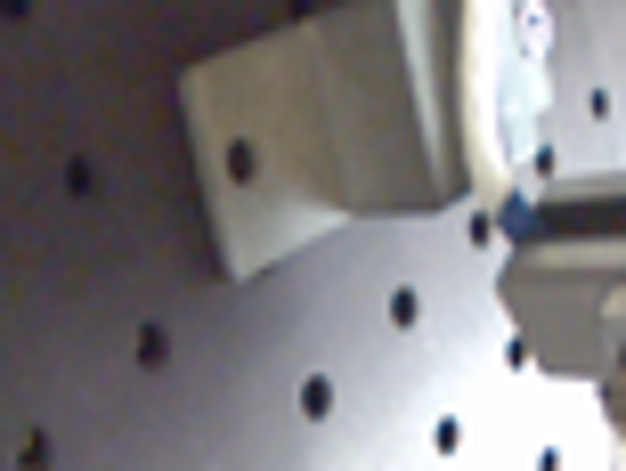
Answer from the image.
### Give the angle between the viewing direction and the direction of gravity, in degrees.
33

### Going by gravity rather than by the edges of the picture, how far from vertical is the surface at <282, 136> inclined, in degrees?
89

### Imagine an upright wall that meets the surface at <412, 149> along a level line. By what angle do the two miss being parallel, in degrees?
2

